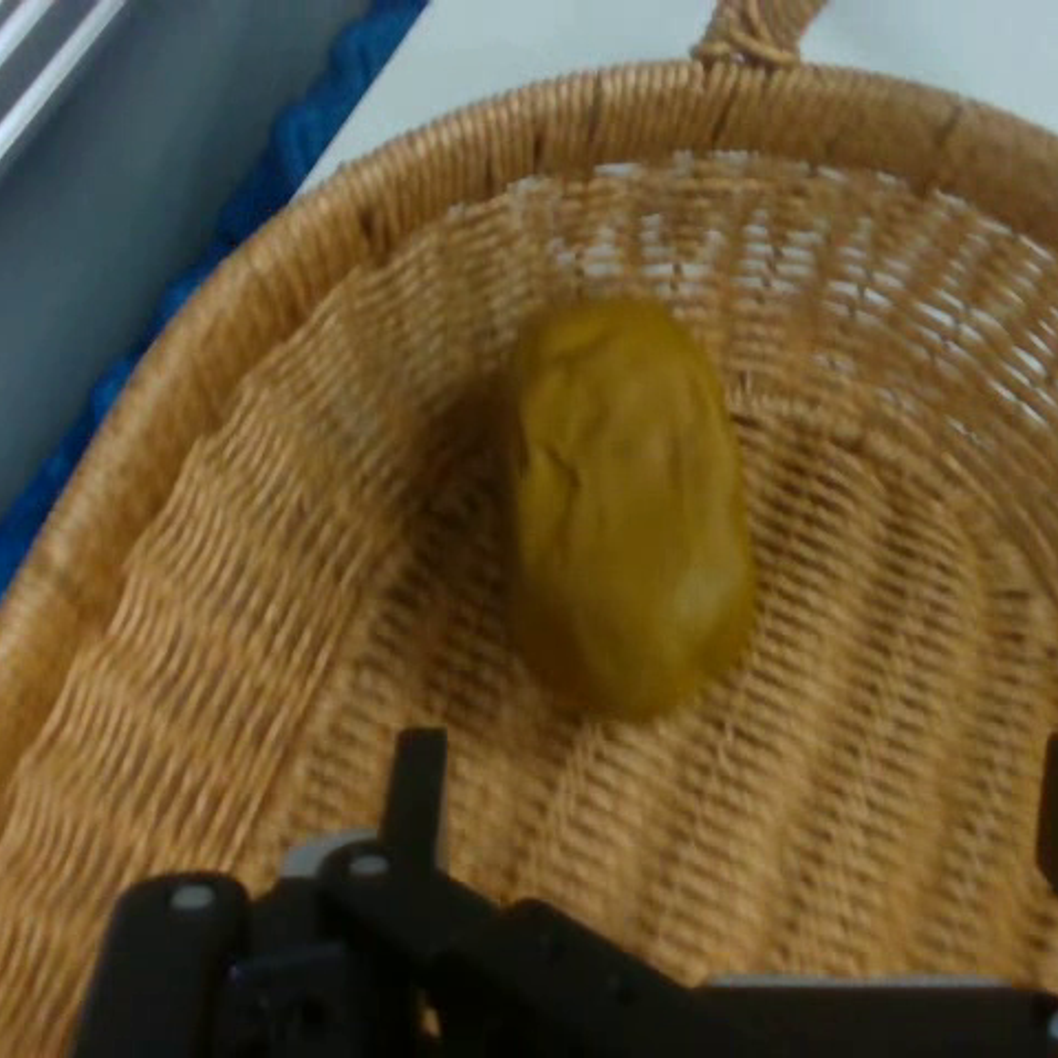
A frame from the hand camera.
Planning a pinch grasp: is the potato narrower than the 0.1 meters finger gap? yep
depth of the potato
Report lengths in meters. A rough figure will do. 0.26 meters
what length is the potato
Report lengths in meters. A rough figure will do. 0.09 meters
